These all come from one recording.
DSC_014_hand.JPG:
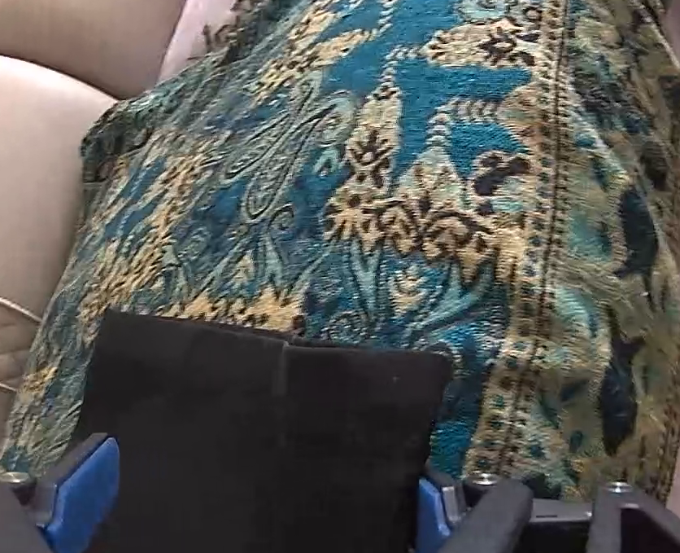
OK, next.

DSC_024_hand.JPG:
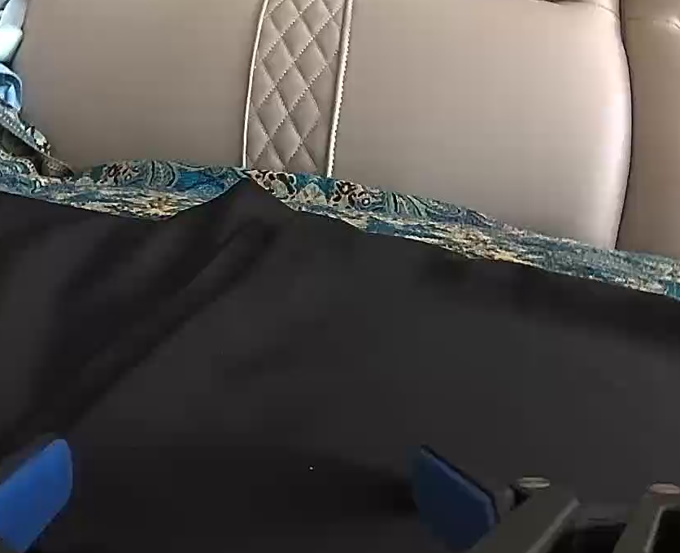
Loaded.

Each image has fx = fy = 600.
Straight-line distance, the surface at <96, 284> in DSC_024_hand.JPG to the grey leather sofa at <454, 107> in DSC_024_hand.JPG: 41 cm.
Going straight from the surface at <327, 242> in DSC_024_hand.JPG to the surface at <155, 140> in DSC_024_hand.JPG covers 37 cm.
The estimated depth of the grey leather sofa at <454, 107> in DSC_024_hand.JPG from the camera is 55 cm.
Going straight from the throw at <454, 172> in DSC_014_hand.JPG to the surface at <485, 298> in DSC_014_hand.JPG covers 5 cm.
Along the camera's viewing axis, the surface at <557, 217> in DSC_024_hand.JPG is 56 cm out.
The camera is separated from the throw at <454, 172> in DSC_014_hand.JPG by 21 cm.
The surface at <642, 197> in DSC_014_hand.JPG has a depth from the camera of 19 cm.
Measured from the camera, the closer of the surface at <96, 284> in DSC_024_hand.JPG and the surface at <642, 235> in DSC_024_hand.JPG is the surface at <96, 284> in DSC_024_hand.JPG.
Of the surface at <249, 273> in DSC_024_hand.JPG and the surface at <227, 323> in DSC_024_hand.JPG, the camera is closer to the surface at <227, 323> in DSC_024_hand.JPG.
